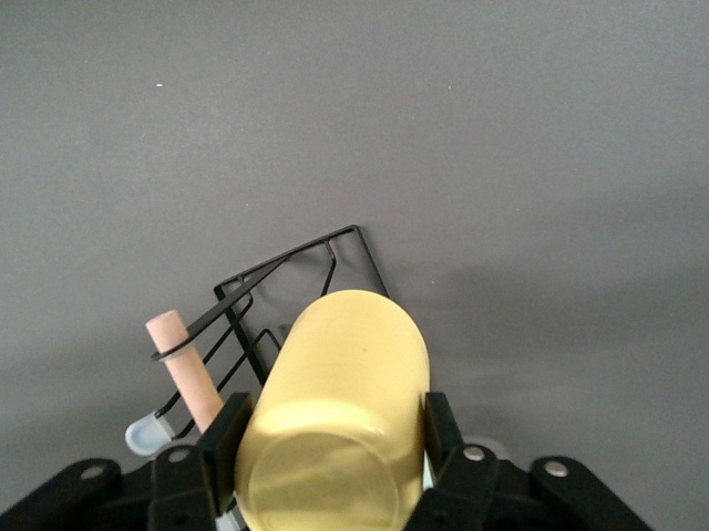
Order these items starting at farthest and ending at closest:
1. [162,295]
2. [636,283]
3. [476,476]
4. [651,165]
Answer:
[162,295]
[636,283]
[651,165]
[476,476]

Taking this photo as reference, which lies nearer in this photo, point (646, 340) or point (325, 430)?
point (325, 430)

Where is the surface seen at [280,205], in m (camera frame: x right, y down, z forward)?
(-0.061, -0.050, 0.344)

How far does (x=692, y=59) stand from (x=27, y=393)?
0.622m

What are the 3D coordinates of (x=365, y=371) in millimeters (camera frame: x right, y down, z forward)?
(3, 34, 142)

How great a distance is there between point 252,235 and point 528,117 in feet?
0.757

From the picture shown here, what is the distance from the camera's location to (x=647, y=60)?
292mm

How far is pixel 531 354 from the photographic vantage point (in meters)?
0.350

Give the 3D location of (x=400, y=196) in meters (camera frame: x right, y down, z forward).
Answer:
(0.033, -0.055, 0.333)

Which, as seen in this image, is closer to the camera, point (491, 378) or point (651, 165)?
point (651, 165)

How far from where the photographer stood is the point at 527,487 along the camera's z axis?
0.107m

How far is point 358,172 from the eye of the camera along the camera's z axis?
0.332 m

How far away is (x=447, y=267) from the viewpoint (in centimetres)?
34.2

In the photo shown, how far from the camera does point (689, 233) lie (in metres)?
0.315

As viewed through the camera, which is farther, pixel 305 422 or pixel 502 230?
pixel 502 230

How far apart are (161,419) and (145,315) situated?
0.598 feet

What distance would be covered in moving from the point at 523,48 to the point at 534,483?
0.963 feet

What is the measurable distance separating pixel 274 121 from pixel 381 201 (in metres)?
0.104

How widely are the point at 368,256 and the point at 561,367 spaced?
0.183 m

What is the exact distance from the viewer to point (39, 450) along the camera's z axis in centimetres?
42.7

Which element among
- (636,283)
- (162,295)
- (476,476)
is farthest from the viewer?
(162,295)

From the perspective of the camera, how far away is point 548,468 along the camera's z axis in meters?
0.105

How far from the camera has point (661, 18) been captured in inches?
11.24
